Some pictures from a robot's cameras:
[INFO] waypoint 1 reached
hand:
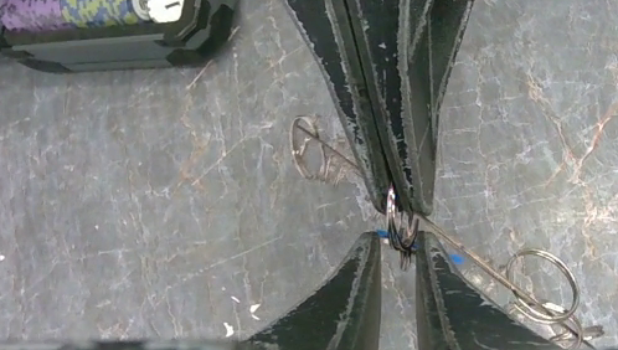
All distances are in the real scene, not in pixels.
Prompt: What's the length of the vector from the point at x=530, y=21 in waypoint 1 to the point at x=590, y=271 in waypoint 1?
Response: 18.9 cm

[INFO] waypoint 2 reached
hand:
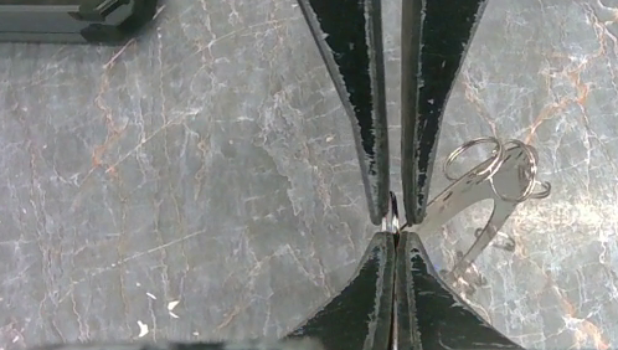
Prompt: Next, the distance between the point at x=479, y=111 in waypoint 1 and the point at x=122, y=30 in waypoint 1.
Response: 28.8 cm

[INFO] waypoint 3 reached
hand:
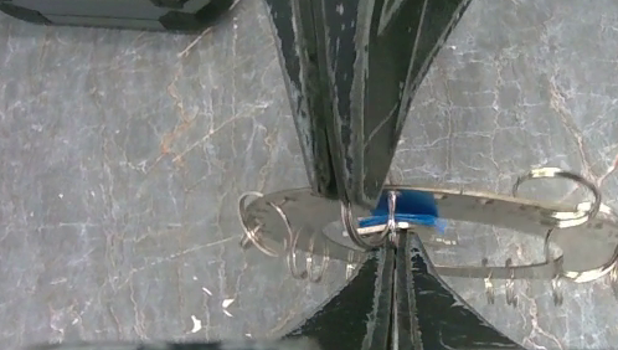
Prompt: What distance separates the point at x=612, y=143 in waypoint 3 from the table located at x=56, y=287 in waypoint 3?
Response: 39.8 cm

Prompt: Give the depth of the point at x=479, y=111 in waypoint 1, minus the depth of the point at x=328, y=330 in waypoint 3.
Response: 29.6 cm

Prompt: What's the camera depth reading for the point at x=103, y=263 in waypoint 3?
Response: 41.1 cm

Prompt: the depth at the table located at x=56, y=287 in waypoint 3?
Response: 41.8 cm

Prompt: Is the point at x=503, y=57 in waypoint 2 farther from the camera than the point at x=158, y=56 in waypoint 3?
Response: no

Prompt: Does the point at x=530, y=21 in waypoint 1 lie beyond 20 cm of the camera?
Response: yes

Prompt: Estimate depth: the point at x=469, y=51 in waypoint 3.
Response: 36.9 cm

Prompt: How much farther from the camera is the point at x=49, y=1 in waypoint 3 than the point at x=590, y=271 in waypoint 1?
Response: 12.9 cm

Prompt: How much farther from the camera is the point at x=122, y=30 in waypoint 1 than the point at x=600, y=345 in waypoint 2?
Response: 14.4 cm

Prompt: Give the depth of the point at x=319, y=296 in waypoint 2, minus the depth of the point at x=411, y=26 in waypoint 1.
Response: 24.6 cm

